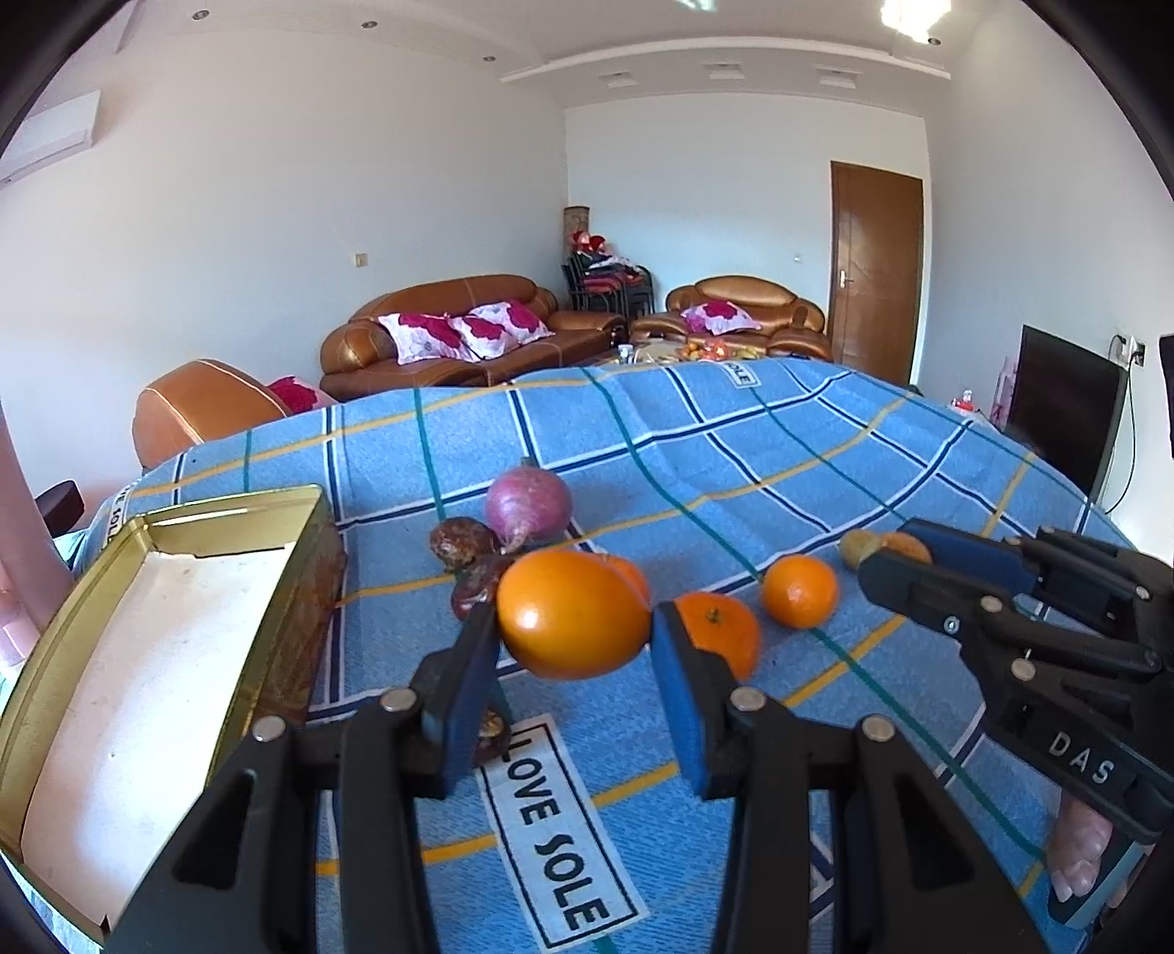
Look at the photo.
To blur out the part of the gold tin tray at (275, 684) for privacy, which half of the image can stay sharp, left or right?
right
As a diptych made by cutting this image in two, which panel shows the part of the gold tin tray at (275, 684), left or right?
left
